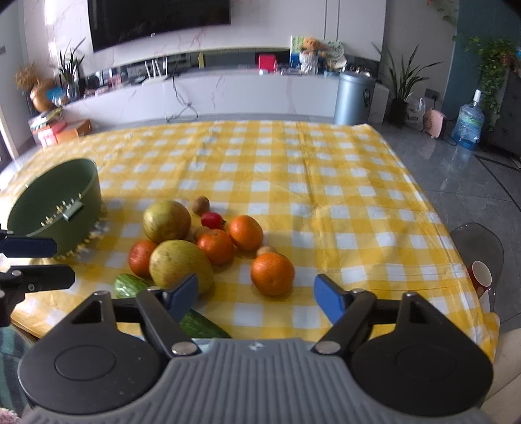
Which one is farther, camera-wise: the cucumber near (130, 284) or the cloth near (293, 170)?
the cloth
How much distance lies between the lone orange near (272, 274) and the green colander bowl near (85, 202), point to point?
~27.1 centimetres
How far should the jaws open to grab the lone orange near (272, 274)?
~4.7 centimetres
